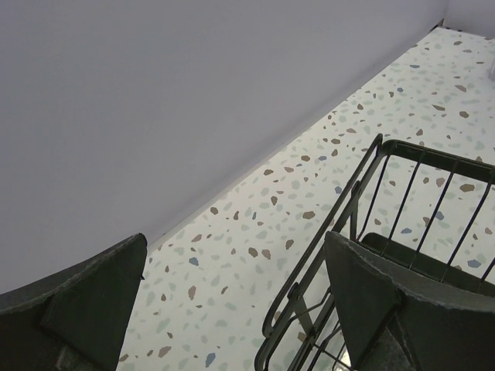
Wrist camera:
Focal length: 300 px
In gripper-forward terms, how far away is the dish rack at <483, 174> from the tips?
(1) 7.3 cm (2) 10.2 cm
(1)

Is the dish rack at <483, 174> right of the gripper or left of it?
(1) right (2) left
(1)

